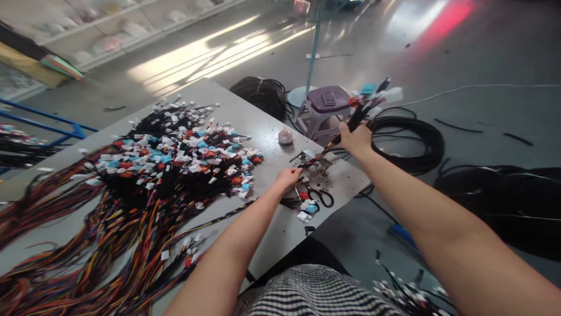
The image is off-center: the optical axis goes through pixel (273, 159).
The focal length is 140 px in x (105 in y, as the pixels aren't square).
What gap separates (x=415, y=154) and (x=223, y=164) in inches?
66.76

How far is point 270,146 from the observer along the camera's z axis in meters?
0.632

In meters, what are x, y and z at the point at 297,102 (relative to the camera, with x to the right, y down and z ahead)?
(0.263, -0.836, 1.529)

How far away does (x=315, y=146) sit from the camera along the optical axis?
0.625 meters

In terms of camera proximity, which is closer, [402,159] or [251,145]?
[251,145]

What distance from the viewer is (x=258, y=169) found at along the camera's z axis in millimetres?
596

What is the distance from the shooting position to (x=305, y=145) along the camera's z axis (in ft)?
2.054

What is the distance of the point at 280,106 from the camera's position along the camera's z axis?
1.362 meters

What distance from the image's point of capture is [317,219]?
1.624ft

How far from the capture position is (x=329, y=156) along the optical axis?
57.9 centimetres

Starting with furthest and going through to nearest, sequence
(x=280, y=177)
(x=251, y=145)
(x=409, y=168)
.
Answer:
(x=409, y=168)
(x=251, y=145)
(x=280, y=177)

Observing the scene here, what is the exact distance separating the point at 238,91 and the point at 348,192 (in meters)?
1.801

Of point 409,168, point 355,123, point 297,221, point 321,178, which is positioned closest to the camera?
point 355,123

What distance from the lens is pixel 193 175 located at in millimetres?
508

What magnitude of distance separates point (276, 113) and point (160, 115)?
1015mm

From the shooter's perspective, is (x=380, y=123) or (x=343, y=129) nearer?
(x=343, y=129)

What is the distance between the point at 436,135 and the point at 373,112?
1.612 meters

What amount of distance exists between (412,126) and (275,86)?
1.458m

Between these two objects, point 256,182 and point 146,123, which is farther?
point 146,123

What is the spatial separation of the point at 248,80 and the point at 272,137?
1297 millimetres

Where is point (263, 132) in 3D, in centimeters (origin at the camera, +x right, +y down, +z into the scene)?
(-5.2, -17.2, 67.0)

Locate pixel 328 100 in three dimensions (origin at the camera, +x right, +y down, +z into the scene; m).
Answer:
(0.394, -0.563, 1.008)

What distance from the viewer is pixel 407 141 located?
1.333 metres
